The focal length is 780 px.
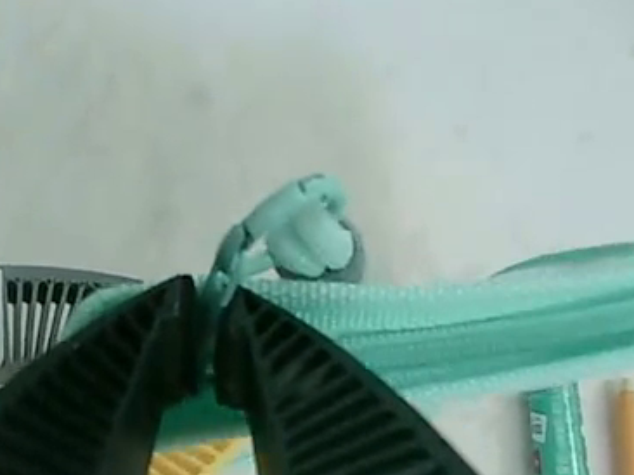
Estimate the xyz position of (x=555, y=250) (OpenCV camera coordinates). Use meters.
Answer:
(0.099, 0.005, 0.342)

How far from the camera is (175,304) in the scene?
129mm

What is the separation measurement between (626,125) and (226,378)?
28.0 centimetres

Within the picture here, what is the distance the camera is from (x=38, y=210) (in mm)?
313

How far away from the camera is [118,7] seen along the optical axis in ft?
1.097

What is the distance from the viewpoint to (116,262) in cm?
31.4

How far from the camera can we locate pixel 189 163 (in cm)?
32.5

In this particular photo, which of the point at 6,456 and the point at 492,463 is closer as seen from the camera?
the point at 6,456

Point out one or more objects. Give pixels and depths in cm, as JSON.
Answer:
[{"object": "mint-trimmed pouch", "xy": [504, 321], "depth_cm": 17.3}]

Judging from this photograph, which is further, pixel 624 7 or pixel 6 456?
pixel 624 7

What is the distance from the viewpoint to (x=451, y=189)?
33.9 centimetres

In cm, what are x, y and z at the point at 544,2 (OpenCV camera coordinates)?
(10.3, -10.6, 35.8)

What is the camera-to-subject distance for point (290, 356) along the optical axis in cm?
11.8

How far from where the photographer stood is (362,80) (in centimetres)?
34.0

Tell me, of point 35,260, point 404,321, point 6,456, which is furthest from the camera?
point 35,260

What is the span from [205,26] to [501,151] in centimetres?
14.0

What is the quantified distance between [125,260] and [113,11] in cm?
11.2

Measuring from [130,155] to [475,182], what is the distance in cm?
14.7
